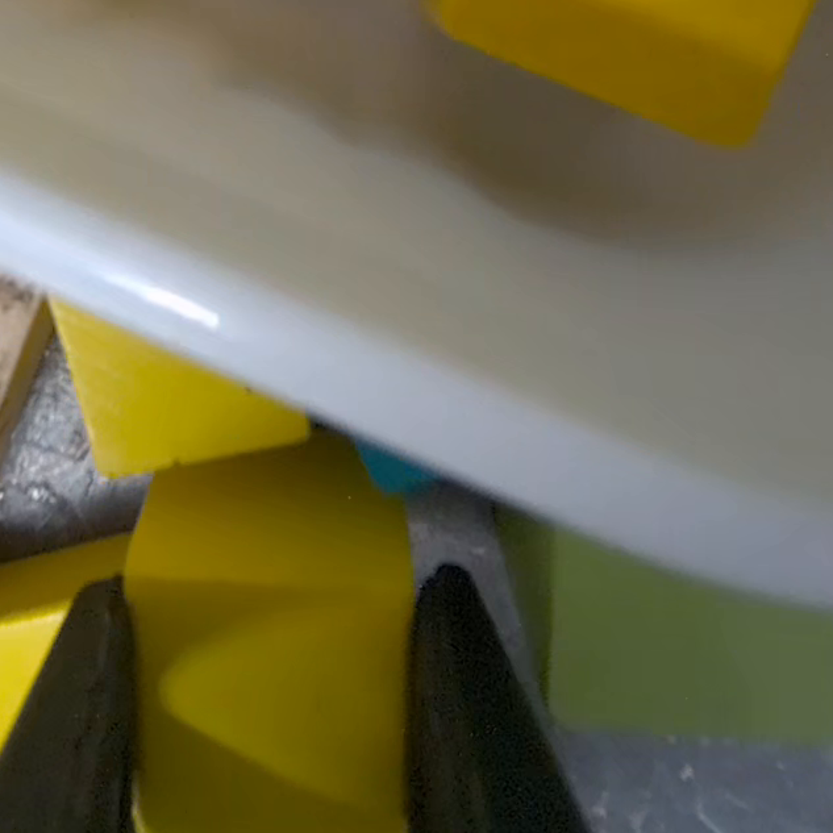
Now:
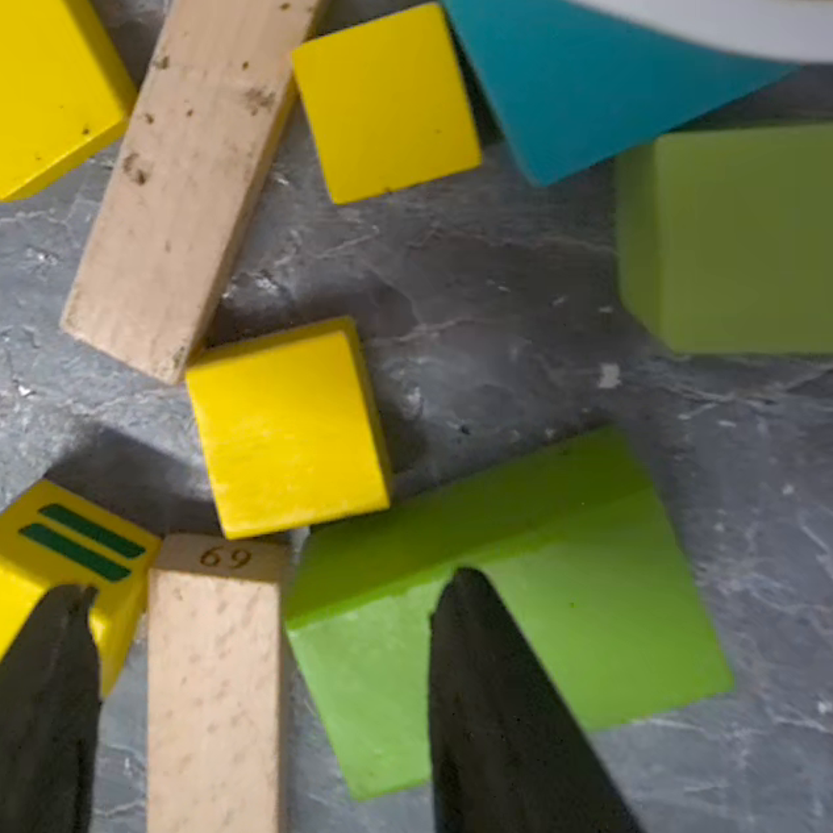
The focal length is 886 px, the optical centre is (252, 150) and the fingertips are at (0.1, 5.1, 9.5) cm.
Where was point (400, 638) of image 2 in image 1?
out of view
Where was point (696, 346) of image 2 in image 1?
[591, 723]
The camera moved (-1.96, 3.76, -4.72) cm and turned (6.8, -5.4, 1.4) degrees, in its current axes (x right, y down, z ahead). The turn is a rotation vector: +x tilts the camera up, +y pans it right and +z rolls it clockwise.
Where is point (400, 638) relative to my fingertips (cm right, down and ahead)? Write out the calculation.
Same point in image 1: out of view, so can't triangulate
Depth ≈ 13.8 cm
Right of the camera ≈ 2.3 cm
Down from the camera ≈ 7.1 cm
From the fingertips = (right, down, depth) - fingertips = (2.3, 7.1, 13.8) - (0.1, 5.1, 9.5) = (2.2, 2.0, 4.3) cm
If I closed now, would that point be between the fingertips? no
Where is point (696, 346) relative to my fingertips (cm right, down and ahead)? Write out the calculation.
Same point in image 1: (591, 723)
Lens distortion: small
Without the rotation = (591, 723) rotated by (-6.8, 5.4, -1.4) degrees = (746, 906)
Shift in y = 906 - 346 = 560 px
Pixels from centre = 906 - 150 = 756 px
Depth = (focal length × move down - pixels from centre × move ahead) / shift = (886 × 3.76 - 756 × (-4.72)) / 560 = (3331.36 - (-3568.32)) / 560 = 6899.68 / 560 = 12.3 cm
Right of the camera ≈ 6.2 cm
Down from the camera ≈ 2.5 cm
From the fingertips = (right, down, depth) - fingertips = (6.2, 2.5, 12.3) - (0.1, 5.1, 9.5) = (6.1, -2.6, 2.8) cm
If I closed now, would that point be between the fingertips? no
